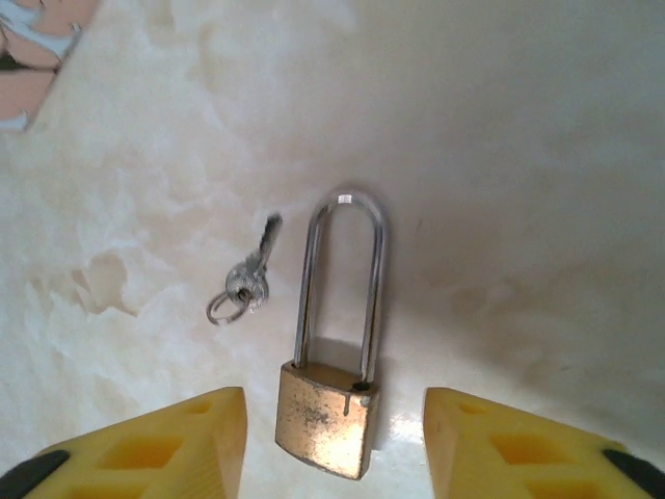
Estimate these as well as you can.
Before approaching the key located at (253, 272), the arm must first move 27 millimeters to the left and 8 millimeters up.
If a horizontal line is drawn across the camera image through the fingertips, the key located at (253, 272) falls above it.
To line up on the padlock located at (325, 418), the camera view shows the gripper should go down.
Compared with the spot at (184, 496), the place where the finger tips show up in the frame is higher.
